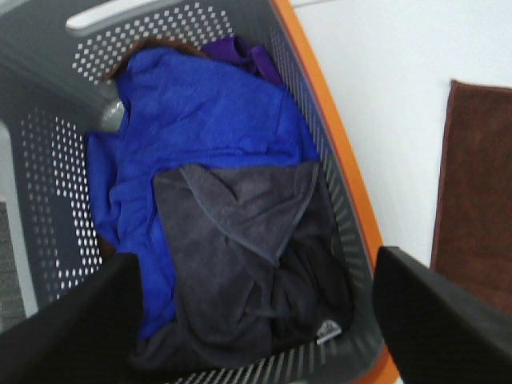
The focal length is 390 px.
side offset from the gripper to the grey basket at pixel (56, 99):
Left by 8.1 inches
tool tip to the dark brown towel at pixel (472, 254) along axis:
10.0 inches
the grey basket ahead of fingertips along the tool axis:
12.9 inches
